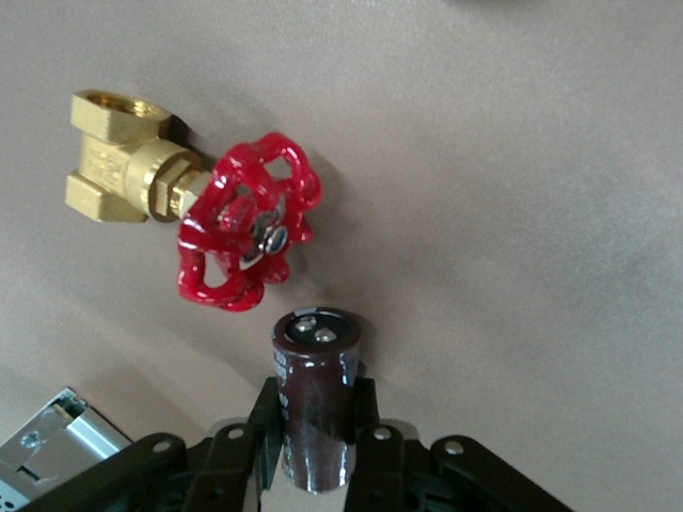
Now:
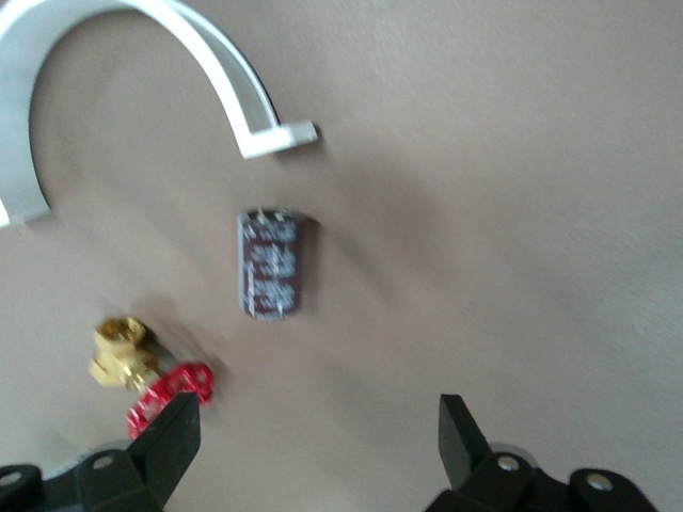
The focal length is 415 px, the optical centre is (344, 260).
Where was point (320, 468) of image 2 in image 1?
[503, 348]
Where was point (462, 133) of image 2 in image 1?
out of view
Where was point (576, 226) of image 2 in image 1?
out of view
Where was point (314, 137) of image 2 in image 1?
out of view
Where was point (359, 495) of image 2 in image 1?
[567, 385]
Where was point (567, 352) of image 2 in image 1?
out of view
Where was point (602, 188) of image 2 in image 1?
out of view
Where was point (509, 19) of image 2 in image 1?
out of view
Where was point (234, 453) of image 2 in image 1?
hidden
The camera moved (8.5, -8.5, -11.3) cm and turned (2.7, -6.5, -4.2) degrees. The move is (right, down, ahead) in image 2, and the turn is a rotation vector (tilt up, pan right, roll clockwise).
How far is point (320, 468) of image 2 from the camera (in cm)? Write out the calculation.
In image 1: (503, 348)
Lens distortion: small
With the camera's turn undone = (503, 348) rotated by (-2.7, 6.5, 4.2) degrees = (554, 388)
Disparity in x = 554 − 320 = 234 px
Pixels from centre = 554 − 344 = 210 px
Depth = (focal length × move right − pixels from centre × move ahead) / disparity = (415 × 8.5 − 210 × (-11.3)) / 234 = (3527.5 − (-2373)) / 234 = 5900.5 / 234 = 25.2 cm
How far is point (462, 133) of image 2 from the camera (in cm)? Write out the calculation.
In image 1: out of view, so can't triangulate
Depth ≈ 16.9 cm
